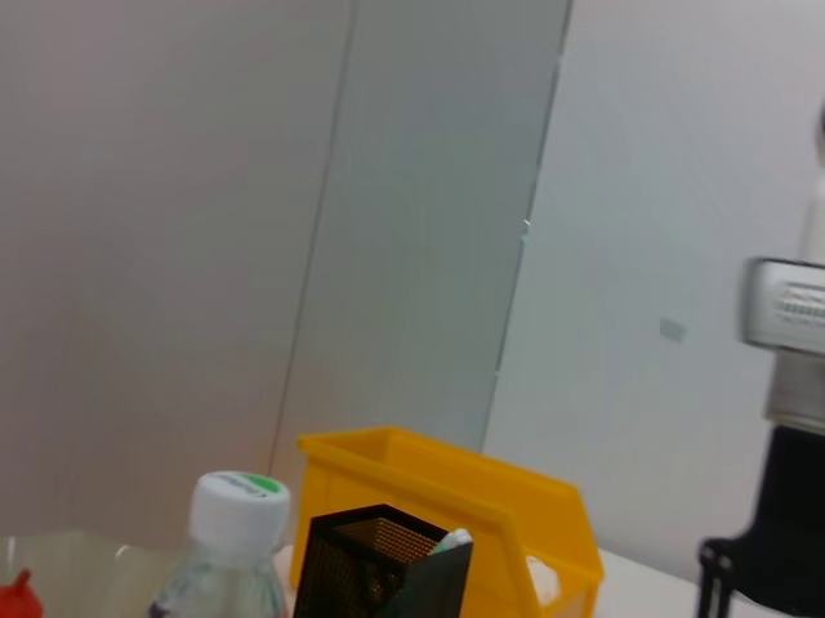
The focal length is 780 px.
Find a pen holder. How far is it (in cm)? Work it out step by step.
Position in the image: (370, 567)
Edge pixels: (304, 561), (469, 561)
Size in pixels = 469 - 304 = 165 px
True size ≈ 9.7 cm
Depth = focal length × true size / size in pixels = 780 × 9.7 / 165 = 45.9 cm
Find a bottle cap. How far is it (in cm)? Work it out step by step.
Position in the image: (239, 514)
Edge pixels: (192, 506), (286, 521)
Size in pixels = √((286 - 192)² + (521 - 506)²) = 95 px
True size ≈ 3.1 cm
Depth = focal length × true size / size in pixels = 780 × 3.1 / 95 = 25.5 cm
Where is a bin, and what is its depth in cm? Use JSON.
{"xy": [496, 492], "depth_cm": 66.1}
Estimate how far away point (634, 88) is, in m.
0.944
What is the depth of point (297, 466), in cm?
70.5
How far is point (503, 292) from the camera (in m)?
0.987
